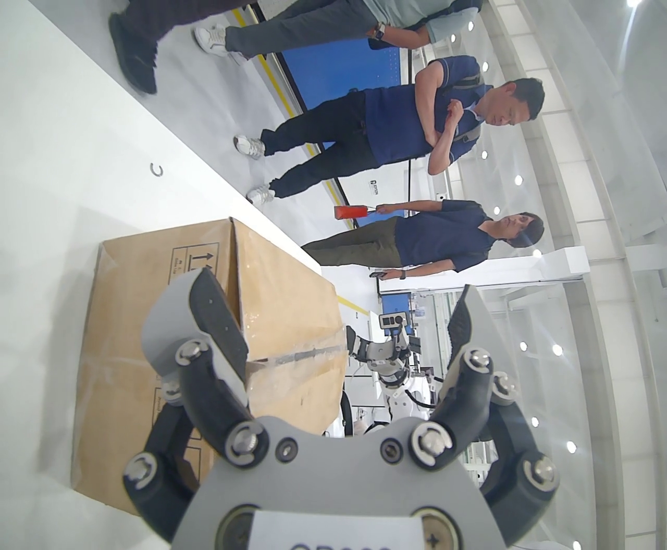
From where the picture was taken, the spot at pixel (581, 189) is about 3.20 m away.
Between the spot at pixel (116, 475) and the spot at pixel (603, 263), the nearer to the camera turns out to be the spot at pixel (116, 475).
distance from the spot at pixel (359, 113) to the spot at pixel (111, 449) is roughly 1.48 m
